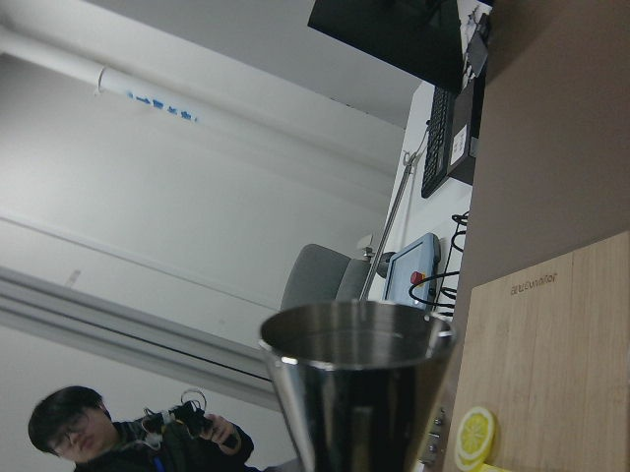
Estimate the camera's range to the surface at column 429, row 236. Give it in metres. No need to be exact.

Approximately 1.04 metres.

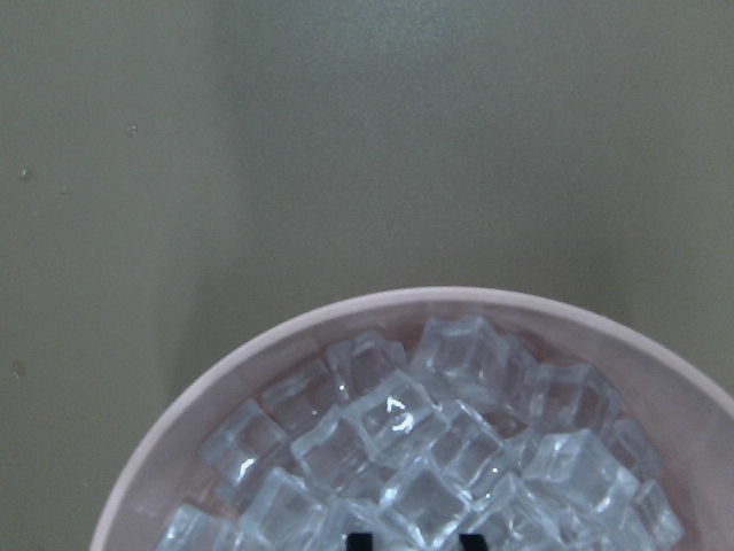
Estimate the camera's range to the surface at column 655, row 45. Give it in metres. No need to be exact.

Approximately 0.22 metres.

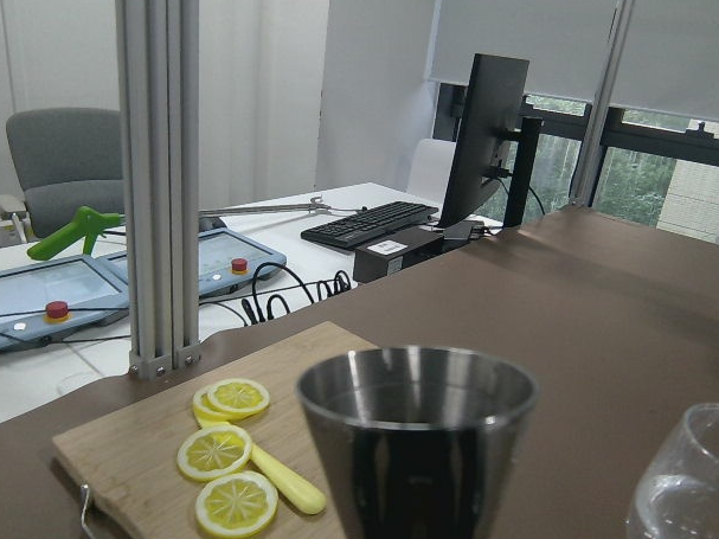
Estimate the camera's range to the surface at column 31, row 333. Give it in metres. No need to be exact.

Approximately 0.76 metres.

